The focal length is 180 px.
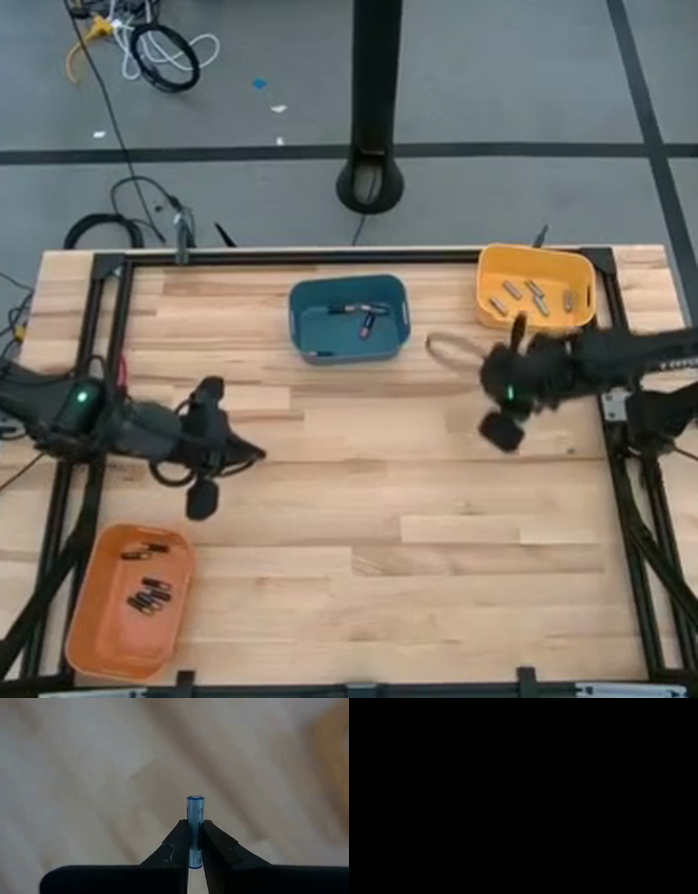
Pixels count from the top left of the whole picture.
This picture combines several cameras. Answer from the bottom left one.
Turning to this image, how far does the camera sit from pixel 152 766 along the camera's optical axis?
20.1cm

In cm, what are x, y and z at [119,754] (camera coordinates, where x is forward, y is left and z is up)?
(20.1, 6.4, 4.9)

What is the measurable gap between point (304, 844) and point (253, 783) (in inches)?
3.62

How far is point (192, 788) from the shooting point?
0.201 meters

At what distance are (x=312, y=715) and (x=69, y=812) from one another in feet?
0.990

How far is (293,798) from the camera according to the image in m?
0.202

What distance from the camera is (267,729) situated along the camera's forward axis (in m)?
0.203

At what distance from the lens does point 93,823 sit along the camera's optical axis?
20.0cm

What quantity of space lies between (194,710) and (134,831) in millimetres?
154

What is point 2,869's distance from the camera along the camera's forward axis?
0.199m

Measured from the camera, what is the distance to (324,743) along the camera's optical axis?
0.201 m

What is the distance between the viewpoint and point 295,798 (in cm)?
20.2

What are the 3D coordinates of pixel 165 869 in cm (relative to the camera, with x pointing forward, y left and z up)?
(3.5, 0.2, -1.4)

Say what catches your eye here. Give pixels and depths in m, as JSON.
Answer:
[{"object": "small blue cylindrical battery", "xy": [194, 813], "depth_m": 0.098}]

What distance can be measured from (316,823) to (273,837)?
0.173 feet
